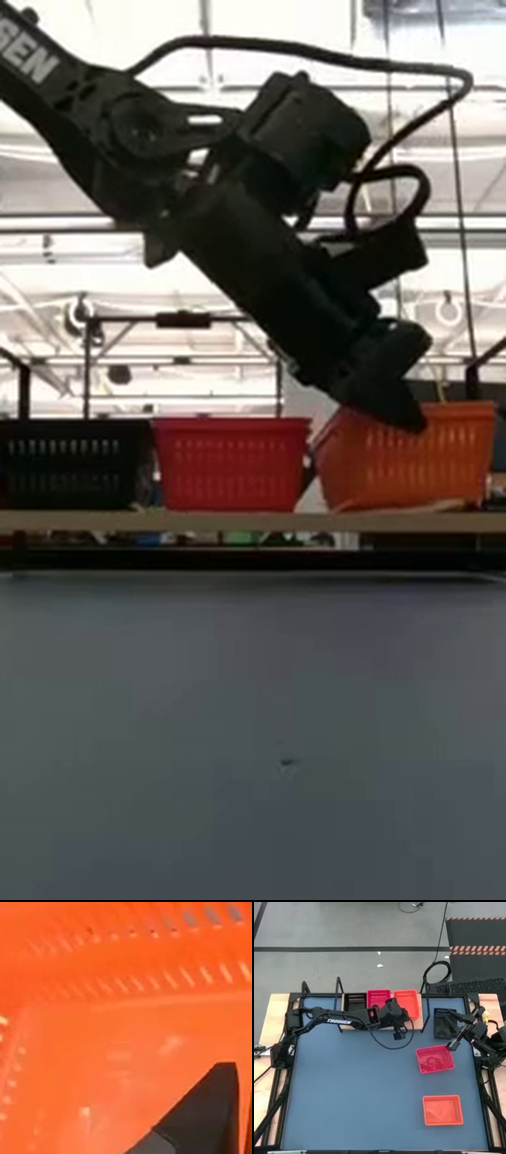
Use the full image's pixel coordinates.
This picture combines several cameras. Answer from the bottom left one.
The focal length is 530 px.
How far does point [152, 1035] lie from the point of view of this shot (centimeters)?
18.9 cm
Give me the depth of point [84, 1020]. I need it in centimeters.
21.0 cm
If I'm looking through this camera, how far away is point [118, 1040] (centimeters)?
19.7 cm
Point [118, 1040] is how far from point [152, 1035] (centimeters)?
1.5 cm
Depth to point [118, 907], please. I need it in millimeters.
162 mm
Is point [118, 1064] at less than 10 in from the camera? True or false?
true
